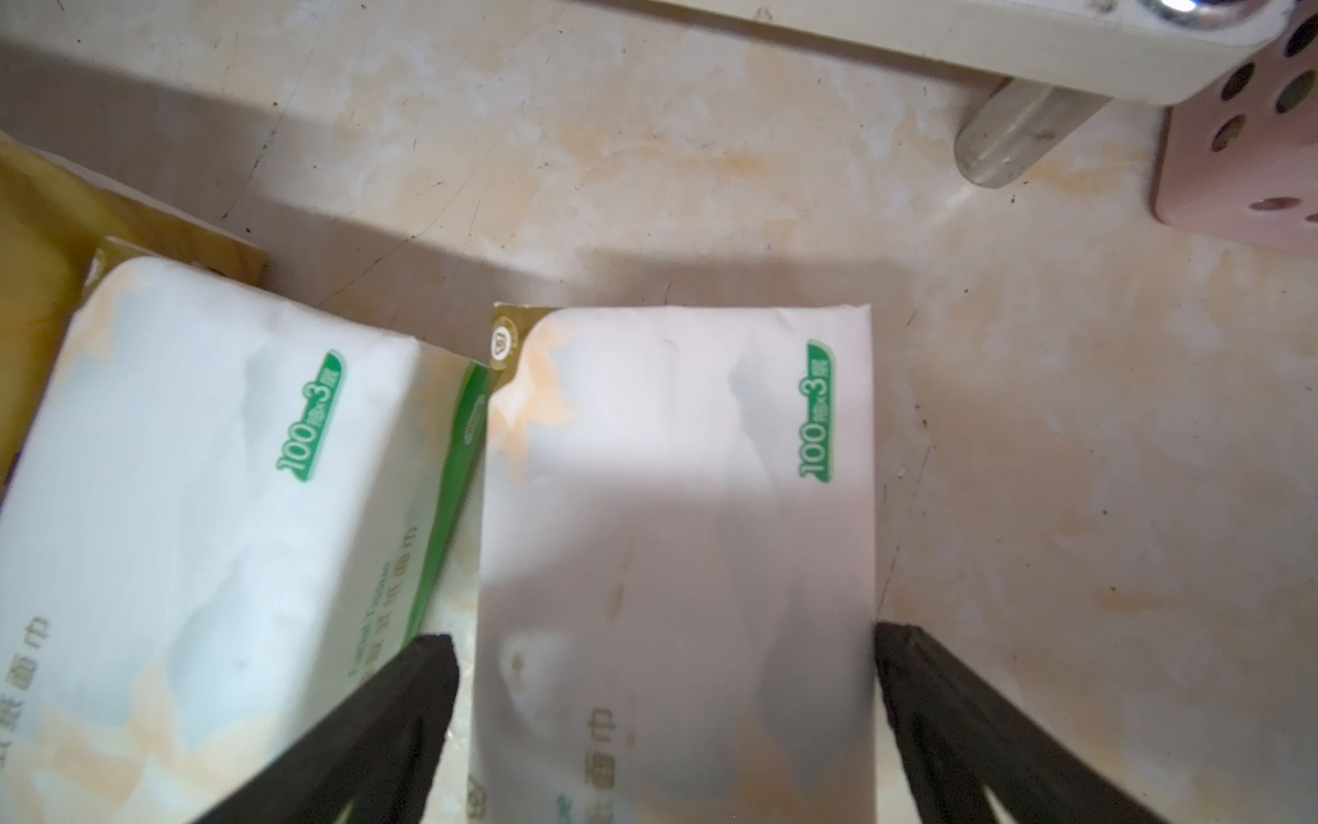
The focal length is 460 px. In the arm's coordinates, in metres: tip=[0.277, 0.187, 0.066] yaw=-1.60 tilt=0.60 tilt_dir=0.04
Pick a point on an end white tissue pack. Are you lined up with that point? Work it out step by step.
End white tissue pack: pixel (254, 441)
Where the gripper would land, going straight down: (673, 596)
Offset right in the image ≈ -0.093 m
Offset up in the image ≈ 0.043 m
Image right, in the arm's axes = (cos(yaw), sin(yaw)) = (cos(-1.60), sin(-1.60)) = (-0.029, -1.000)
Image up, in the arm's axes = (-sin(yaw), cos(yaw)) = (1.000, -0.029)
Move = offset right × image right + offset up × image up = -0.093 × (-0.029, -1.000) + 0.043 × (1.000, -0.029) = (0.046, 0.092) m
Target = tip + move = (0.277, 0.187) + (0.046, 0.092) = (0.323, 0.279) m
Distance to move = √(0.046² + 0.092²) = 0.103 m
Lined up (within 0.02 m)? 0.103 ≥ 0.02, so no
